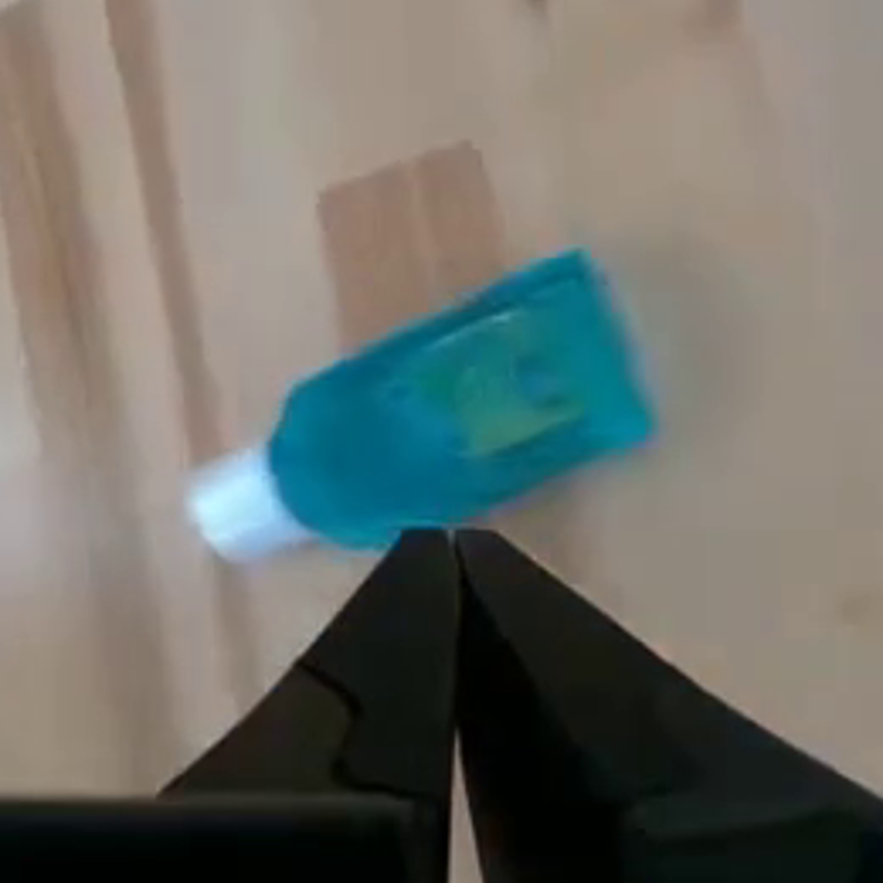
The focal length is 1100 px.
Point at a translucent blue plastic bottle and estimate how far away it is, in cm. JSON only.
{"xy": [494, 395], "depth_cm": 19.3}
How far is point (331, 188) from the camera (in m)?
0.232
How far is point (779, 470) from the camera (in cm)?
19.0
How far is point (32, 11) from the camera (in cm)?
27.2
